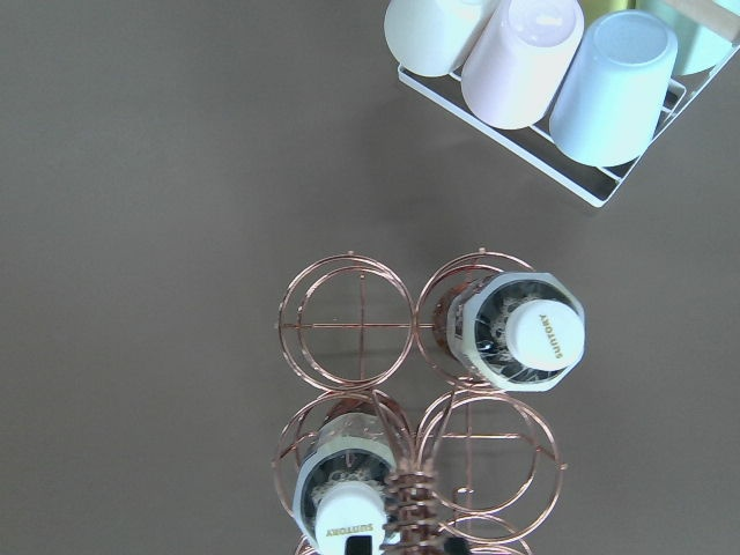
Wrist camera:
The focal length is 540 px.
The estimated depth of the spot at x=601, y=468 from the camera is 442 mm.
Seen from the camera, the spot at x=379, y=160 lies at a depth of 508 mm.
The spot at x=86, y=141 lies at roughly 544 mm from the camera.
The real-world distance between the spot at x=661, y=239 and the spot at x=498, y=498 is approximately 263 mm.
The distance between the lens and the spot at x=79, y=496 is 482 mm.
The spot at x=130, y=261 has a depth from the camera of 516 mm.
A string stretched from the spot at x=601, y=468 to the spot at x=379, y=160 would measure 331 mm.
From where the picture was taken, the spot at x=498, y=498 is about 446 mm away.
